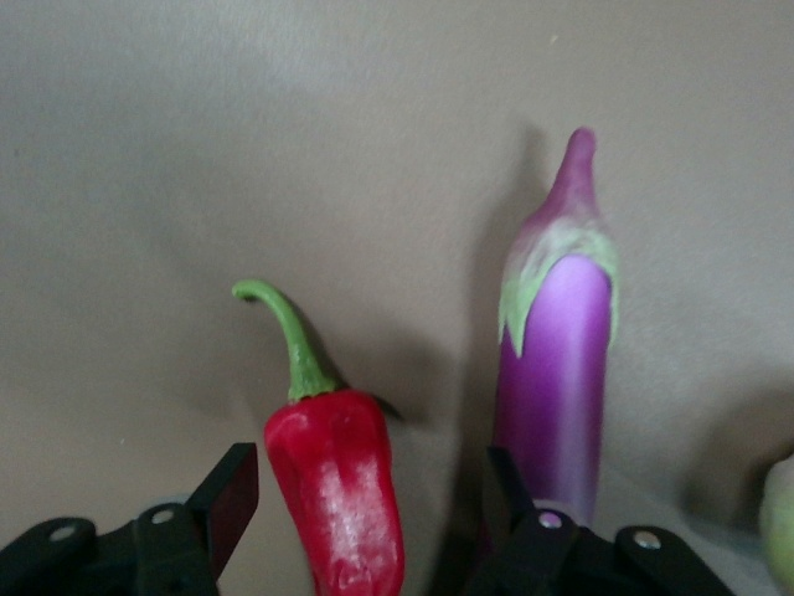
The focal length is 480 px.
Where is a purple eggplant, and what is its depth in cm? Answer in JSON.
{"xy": [558, 373], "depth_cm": 14.3}
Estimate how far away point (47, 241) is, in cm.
17.7
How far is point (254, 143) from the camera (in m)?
0.170
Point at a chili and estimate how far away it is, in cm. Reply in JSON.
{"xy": [335, 496], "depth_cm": 15.7}
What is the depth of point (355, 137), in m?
0.169
